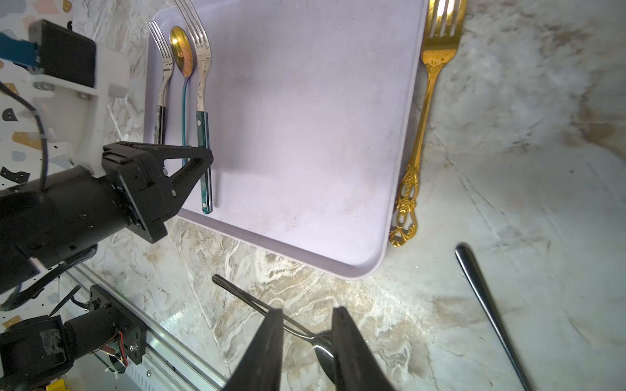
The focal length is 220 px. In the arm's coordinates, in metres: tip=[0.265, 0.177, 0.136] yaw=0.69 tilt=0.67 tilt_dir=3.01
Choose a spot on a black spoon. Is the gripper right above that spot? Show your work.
Black spoon: at (320, 340)
Where the gripper would land: (371, 255)
Gap right in the image ≈ -0.053 m
Gap up in the image ≈ -0.089 m
Image right, in the arm's axes = (cos(yaw), sin(yaw)) = (cos(0.69), sin(0.69)) = (0.771, 0.637)
Image up, in the arm's axes = (-sin(yaw), cos(yaw)) = (-0.637, 0.771)
Move = gap right · image right + gap up · image up = -0.053 · (0.771, 0.637) + (-0.089) · (-0.637, 0.771) = (0.016, -0.102) m
New position = tip + move = (0.265, 0.177) + (0.016, -0.102) = (0.281, 0.075) m
Length of the move = √(0.016² + (-0.102)²) = 0.103 m
Lined up (within 0.02 m)? 0.103 ≥ 0.02, so no
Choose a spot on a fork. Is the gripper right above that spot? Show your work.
Fork: at (444, 31)
Where the gripper would land: (371, 255)
Gap right in the image ≈ 0.056 m
Gap up in the image ≈ 0.167 m
Image right, in the arm's axes = (cos(yaw), sin(yaw)) = (cos(0.69), sin(0.69)) = (0.771, 0.637)
Image up, in the arm's axes = (-sin(yaw), cos(yaw)) = (-0.637, 0.771)
Move = gap right · image right + gap up · image up = 0.056 · (0.771, 0.637) + 0.167 · (-0.637, 0.771) = (-0.063, 0.164) m
New position = tip + move = (0.265, 0.177) + (-0.063, 0.164) = (0.202, 0.341) m
Length of the move = √((-0.063)² + 0.164²) = 0.176 m
Lined up (within 0.02 m)? 0.176 ≥ 0.02, so no
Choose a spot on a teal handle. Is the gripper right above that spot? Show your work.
Teal handle: at (201, 114)
Where the gripper would land: (371, 255)
Gap right in the image ≈ -0.190 m
Gap up in the image ≈ 0.137 m
Image right, in the arm's axes = (cos(yaw), sin(yaw)) = (cos(0.69), sin(0.69)) = (0.771, 0.637)
Image up, in the arm's axes = (-sin(yaw), cos(yaw)) = (-0.637, 0.771)
Move = gap right · image right + gap up · image up = -0.190 · (0.771, 0.637) + 0.137 · (-0.637, 0.771) = (-0.234, -0.015) m
New position = tip + move = (0.265, 0.177) + (-0.234, -0.015) = (0.031, 0.162) m
Length of the move = √((-0.234)² + (-0.015)²) = 0.234 m
Lined up (within 0.02 m)? 0.234 ≥ 0.02, so no
